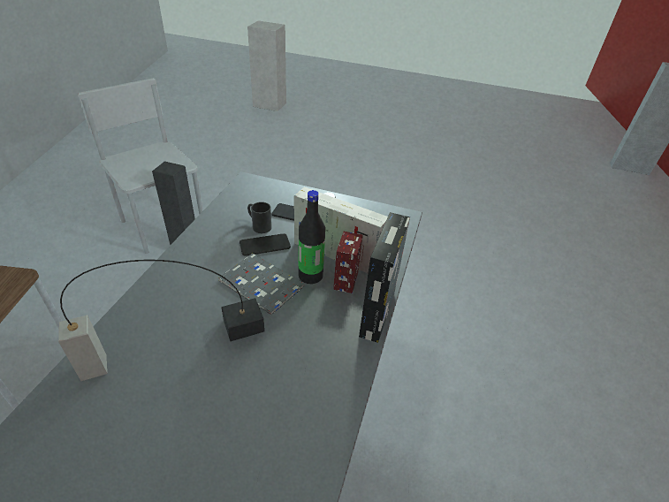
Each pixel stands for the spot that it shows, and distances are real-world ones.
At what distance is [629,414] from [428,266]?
1221 mm

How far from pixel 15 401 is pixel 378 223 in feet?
5.571

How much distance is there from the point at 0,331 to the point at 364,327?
6.627 ft

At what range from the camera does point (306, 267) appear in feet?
4.257

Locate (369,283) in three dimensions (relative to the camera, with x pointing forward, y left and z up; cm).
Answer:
(105.9, -8.4, -7.7)

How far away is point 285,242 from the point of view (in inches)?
57.74

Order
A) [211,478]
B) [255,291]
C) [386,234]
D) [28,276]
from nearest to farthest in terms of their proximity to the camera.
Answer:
[211,478] < [386,234] < [255,291] < [28,276]

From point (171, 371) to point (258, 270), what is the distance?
0.395 m

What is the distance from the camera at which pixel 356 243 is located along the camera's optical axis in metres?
1.258

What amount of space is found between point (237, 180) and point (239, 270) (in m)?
0.533

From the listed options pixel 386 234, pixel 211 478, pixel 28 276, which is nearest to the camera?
pixel 211 478

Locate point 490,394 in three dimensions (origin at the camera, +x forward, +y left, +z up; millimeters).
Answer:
(2072, -725, -669)

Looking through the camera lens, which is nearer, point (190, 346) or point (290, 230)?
point (190, 346)

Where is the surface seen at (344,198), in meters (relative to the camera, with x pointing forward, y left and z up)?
(1.696, -0.037, 0.201)

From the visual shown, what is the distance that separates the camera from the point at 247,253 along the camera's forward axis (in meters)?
1.416

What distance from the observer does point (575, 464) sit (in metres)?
1.846

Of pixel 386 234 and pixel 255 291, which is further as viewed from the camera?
pixel 255 291

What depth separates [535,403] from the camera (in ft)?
6.728

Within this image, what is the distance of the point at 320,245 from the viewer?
1251 millimetres

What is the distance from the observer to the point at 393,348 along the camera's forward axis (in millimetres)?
2239

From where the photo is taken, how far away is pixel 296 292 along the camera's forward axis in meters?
1.308

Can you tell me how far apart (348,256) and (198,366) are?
48.3 centimetres
